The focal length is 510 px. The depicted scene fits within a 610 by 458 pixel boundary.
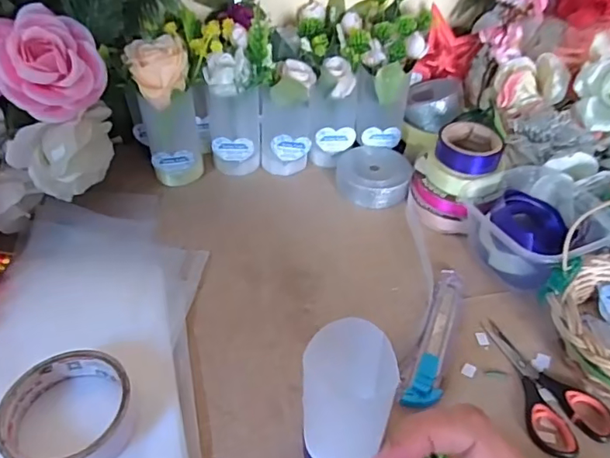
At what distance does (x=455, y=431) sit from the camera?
19.0 centimetres

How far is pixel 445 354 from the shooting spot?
1.357ft

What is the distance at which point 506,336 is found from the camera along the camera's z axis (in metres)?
0.43

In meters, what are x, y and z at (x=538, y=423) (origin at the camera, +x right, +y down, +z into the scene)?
(0.172, 0.143, 0.379)

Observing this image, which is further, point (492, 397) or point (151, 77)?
point (151, 77)

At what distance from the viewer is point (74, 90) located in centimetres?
46.0

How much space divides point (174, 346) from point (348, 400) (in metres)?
0.18

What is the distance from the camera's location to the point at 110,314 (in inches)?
17.07

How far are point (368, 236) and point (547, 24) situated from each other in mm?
313

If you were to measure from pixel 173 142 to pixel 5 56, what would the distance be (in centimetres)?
16.7

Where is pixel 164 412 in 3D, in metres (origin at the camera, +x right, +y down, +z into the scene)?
(-0.101, 0.132, 0.369)

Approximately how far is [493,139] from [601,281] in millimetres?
168

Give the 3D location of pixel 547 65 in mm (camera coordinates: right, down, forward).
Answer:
(256, -172, 542)

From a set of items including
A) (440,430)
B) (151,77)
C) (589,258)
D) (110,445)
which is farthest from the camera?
(151,77)

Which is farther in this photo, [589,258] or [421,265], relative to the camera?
[421,265]

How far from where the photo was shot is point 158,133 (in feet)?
1.75

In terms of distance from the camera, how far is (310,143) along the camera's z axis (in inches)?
22.44

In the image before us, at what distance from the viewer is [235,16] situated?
52.7 cm

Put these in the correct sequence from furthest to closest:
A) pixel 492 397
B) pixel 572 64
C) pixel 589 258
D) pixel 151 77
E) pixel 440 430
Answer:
pixel 572 64 > pixel 151 77 > pixel 589 258 > pixel 492 397 > pixel 440 430

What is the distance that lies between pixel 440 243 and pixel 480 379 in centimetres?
15.3

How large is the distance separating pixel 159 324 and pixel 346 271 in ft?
0.57

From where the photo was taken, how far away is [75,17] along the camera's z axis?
1.507 ft

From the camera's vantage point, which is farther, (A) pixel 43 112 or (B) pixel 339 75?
(B) pixel 339 75
